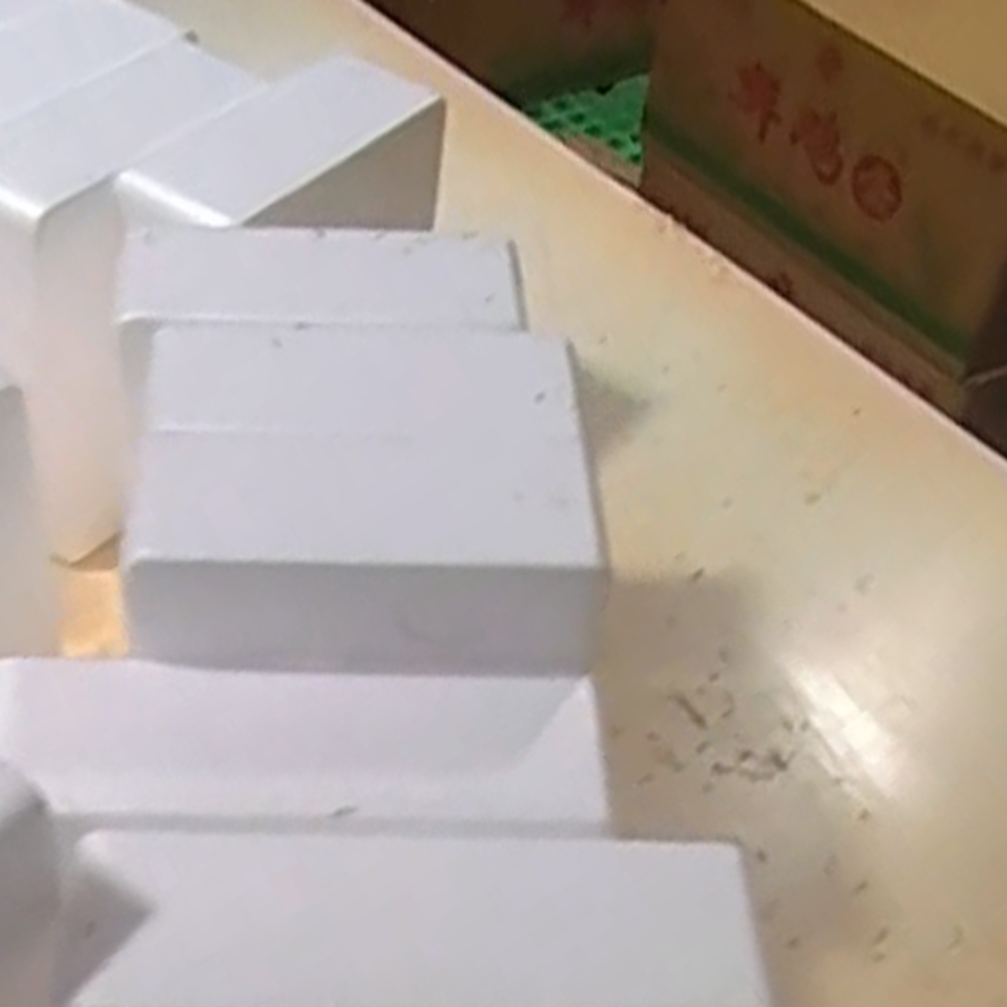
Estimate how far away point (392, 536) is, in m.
0.570
